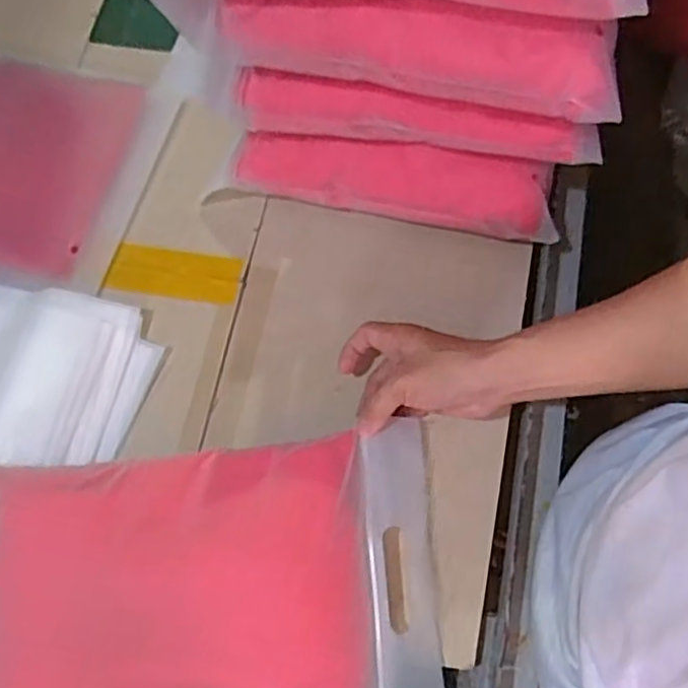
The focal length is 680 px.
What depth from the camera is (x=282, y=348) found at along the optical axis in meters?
0.622

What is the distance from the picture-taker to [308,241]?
0.647 m

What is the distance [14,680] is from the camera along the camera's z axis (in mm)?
477

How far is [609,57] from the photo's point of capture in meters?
0.447

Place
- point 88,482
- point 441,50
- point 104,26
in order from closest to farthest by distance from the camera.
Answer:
point 441,50
point 88,482
point 104,26

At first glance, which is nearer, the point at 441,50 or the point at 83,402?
the point at 441,50

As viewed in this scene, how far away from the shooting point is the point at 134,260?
0.668 m

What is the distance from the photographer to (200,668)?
46.0 centimetres

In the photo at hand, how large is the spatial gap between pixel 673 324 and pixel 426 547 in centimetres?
24.7

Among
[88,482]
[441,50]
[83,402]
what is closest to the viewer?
[441,50]

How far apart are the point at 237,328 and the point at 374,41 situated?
27.0cm

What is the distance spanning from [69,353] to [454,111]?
1.242ft

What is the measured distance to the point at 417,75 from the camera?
0.481 m

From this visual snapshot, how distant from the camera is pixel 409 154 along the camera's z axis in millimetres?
598

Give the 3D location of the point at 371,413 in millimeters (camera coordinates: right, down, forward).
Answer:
(25, 56, 525)

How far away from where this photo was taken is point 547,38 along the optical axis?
1.476 ft

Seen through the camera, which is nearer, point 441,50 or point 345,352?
point 441,50

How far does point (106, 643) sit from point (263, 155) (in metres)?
0.407

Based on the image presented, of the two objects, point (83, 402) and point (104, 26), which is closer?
point (83, 402)

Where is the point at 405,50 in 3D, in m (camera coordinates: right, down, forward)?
(0.045, -0.195, 0.474)

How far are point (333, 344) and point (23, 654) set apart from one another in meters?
0.329

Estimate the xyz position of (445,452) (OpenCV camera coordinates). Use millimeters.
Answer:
(86, 90, 543)

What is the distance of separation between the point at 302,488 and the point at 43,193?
1.356ft
